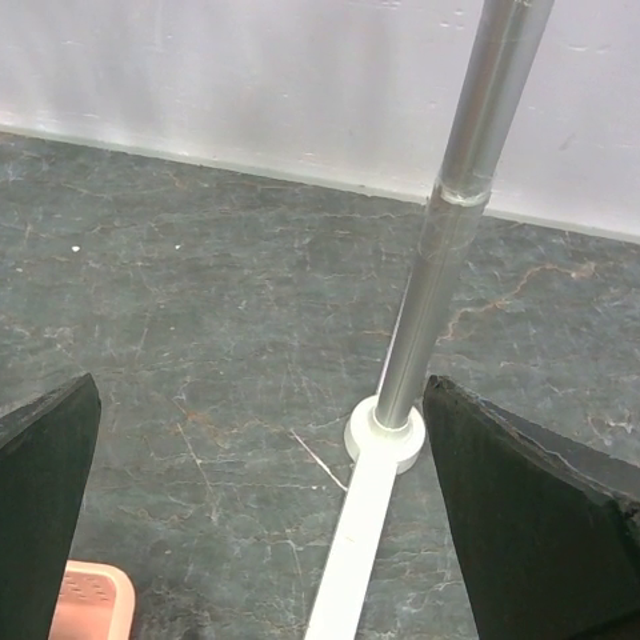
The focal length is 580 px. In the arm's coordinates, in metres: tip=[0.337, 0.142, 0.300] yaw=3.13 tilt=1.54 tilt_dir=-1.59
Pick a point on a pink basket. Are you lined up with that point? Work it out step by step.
Pink basket: at (98, 594)
Where the gripper would land, going straight down: (245, 613)
Error right in the image ≈ -0.090 m
Error up in the image ≈ 0.003 m
Image right, in the arm's axes = (cos(yaw), sin(yaw)) = (cos(3.13), sin(3.13)) = (-1.000, 0.012)
Image up, in the arm's axes = (-sin(yaw), cos(yaw)) = (-0.012, -1.000)
Move = error right × image right + error up × image up = -0.090 × (-1.000, 0.012) + 0.003 × (-0.012, -1.000) = (0.090, -0.004) m
New position = tip + move = (0.337, 0.142) + (0.090, -0.004) = (0.427, 0.138) m
Distance to move = √(0.090² + (-0.004)²) = 0.090 m
Lined up (within 0.02 m)? 0.090 ≥ 0.02, so no
